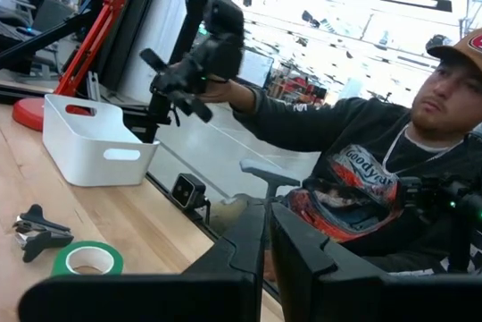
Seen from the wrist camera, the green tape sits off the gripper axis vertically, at 13.2 cm down.
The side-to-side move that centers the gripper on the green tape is 17.2 cm left.
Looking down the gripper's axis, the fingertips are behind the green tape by 14.9 cm.
